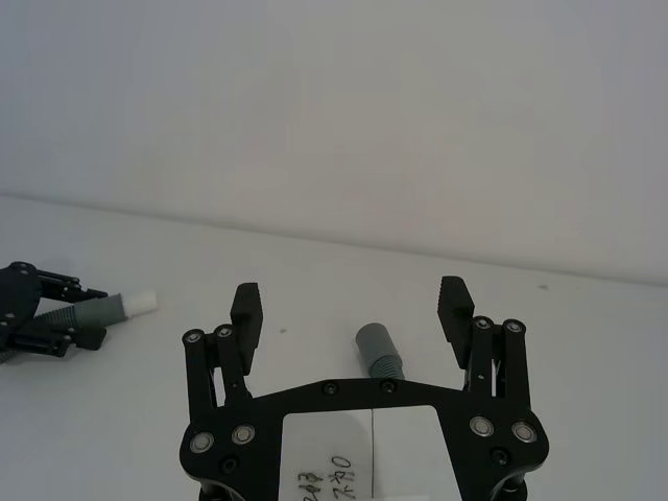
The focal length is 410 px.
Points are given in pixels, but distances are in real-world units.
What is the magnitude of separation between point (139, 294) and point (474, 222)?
338 mm

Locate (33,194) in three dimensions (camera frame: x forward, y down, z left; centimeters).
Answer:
(53.3, -7.3, 39.6)

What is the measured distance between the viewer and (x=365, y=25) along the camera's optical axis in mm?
354

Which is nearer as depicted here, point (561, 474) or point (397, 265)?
point (561, 474)

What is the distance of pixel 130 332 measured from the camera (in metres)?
0.35

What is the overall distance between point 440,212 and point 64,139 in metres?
0.44

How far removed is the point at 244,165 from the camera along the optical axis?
45.0 cm

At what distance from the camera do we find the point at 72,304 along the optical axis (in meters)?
0.37

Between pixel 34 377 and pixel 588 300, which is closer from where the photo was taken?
pixel 34 377

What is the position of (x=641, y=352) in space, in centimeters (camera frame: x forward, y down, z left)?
(35.5, 8.9, -26.7)

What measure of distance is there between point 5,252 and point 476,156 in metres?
0.50

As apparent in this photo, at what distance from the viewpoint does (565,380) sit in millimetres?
326

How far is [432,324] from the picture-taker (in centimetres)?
37.4

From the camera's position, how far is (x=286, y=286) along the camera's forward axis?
40.9 cm

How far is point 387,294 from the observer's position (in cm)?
40.5

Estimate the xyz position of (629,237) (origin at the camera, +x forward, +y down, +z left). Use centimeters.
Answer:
(41.3, -1.3, -29.9)

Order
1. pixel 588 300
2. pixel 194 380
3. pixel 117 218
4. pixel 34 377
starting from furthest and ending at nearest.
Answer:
1. pixel 117 218
2. pixel 588 300
3. pixel 34 377
4. pixel 194 380

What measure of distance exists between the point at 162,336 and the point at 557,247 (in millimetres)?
398

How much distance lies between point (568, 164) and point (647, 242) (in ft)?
0.41

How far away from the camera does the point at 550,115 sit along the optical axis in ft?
1.20

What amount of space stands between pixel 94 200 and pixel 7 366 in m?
0.26

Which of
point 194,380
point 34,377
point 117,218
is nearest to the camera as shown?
point 194,380

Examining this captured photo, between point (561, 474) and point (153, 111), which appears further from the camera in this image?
point (153, 111)
